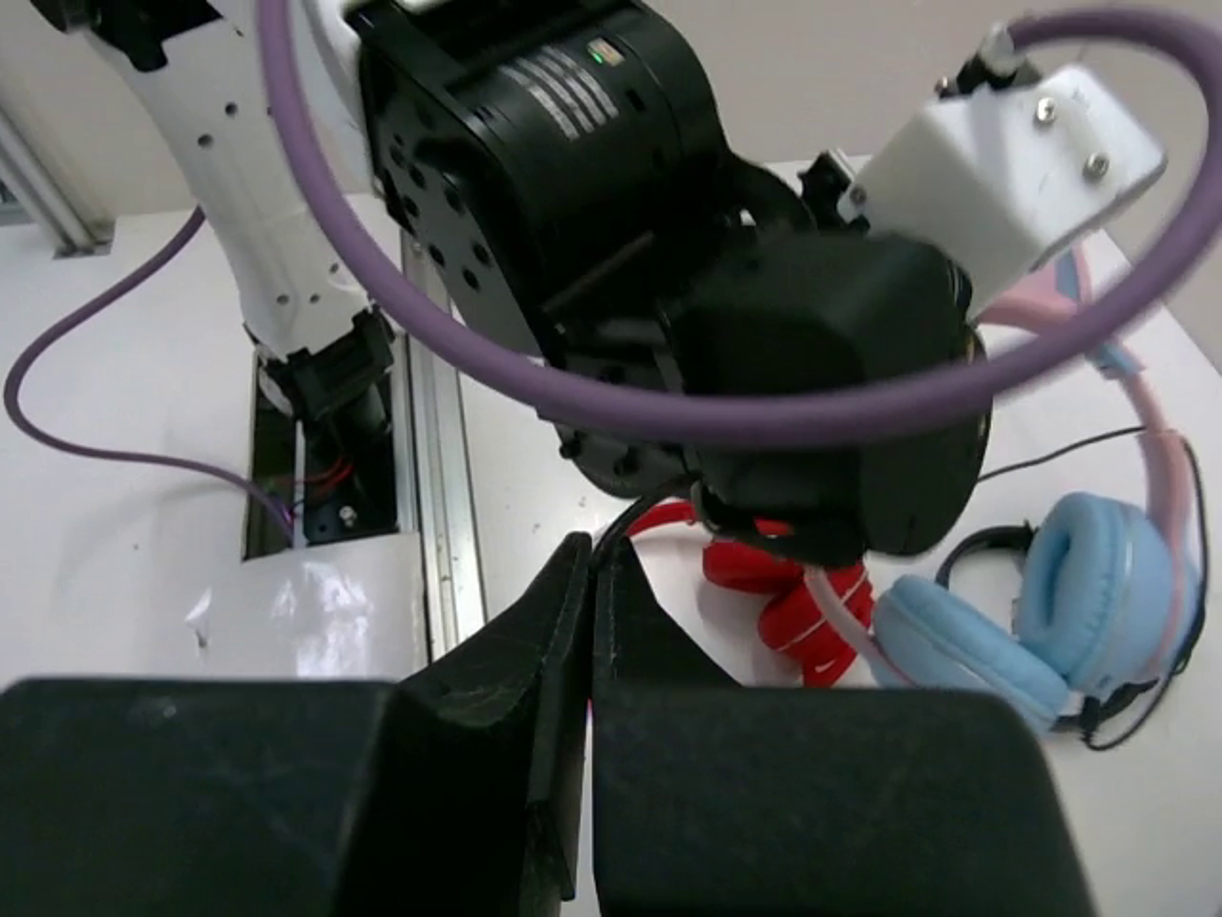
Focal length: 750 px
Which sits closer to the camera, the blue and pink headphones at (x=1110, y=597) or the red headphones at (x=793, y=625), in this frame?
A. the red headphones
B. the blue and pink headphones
B
